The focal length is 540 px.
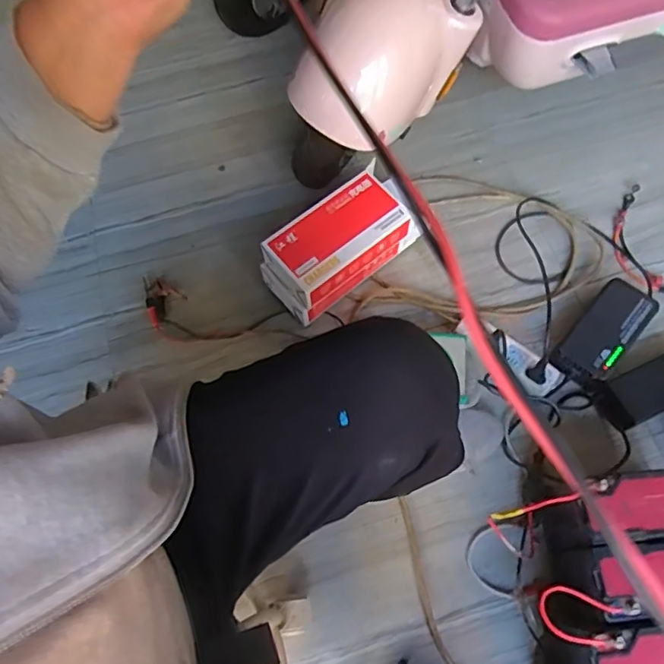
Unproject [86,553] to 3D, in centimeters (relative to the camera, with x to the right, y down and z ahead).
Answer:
(-11.0, 9.9, 24.3)

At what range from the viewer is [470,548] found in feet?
2.495

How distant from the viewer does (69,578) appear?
23.3 cm

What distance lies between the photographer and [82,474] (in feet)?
0.832

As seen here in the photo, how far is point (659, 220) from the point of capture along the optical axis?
0.951 m

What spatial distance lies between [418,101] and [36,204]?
0.639 meters

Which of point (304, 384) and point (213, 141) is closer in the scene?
point (304, 384)

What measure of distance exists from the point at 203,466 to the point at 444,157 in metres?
0.823

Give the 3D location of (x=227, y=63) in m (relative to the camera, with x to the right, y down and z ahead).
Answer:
(-0.211, -0.543, 1.097)

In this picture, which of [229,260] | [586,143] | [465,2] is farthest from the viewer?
[586,143]

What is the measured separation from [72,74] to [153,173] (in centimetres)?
75.9

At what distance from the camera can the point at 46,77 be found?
0.307 m

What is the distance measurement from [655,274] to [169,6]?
87.6cm

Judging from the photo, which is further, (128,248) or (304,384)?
(128,248)

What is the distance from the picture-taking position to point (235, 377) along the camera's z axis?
1.432ft

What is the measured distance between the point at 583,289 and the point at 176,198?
732 mm

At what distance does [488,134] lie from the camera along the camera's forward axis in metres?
1.038

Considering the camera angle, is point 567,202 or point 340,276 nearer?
point 340,276

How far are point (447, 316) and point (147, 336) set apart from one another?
50.2 cm

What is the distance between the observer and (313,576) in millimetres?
763

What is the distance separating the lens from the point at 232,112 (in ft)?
3.485

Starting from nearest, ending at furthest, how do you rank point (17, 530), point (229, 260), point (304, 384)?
point (17, 530) < point (304, 384) < point (229, 260)

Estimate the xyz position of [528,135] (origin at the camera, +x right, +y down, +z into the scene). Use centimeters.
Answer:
(37.2, -37.2, 102.7)
